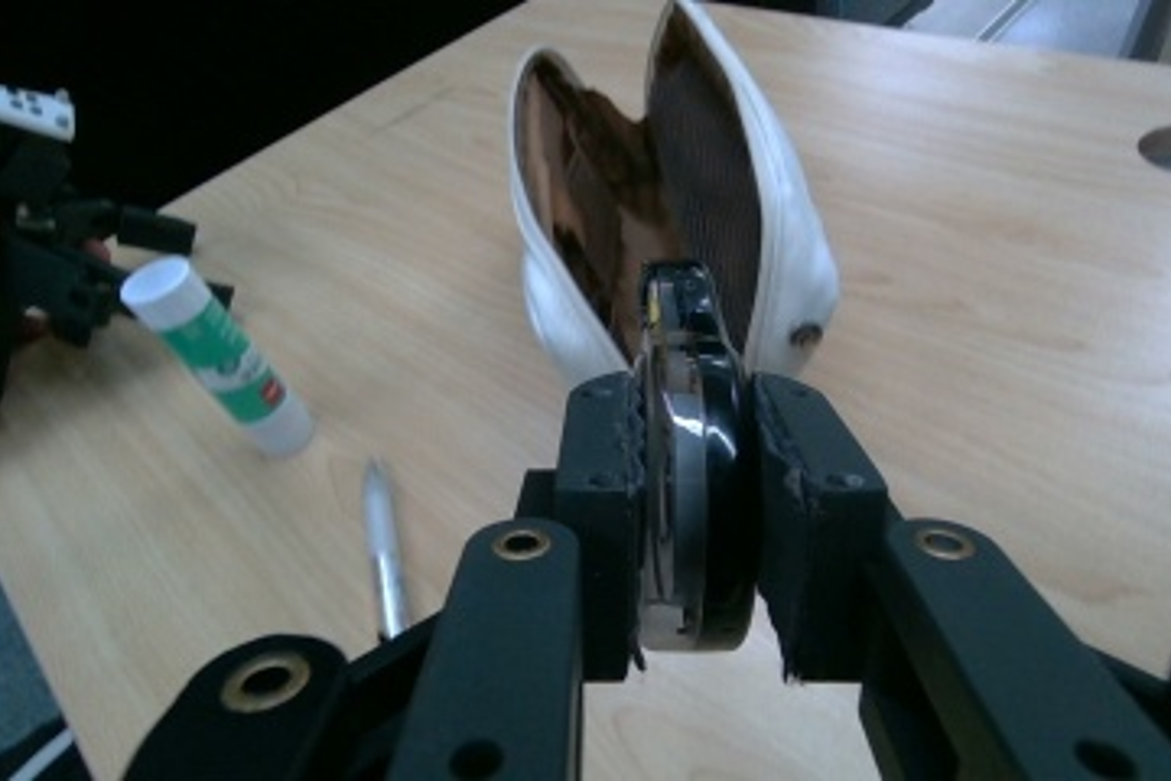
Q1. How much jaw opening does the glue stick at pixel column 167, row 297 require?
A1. 2.2 cm.

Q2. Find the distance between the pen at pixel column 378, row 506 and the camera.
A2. 28.0 cm.

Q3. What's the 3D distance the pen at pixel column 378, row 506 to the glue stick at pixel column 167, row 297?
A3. 10.7 cm.

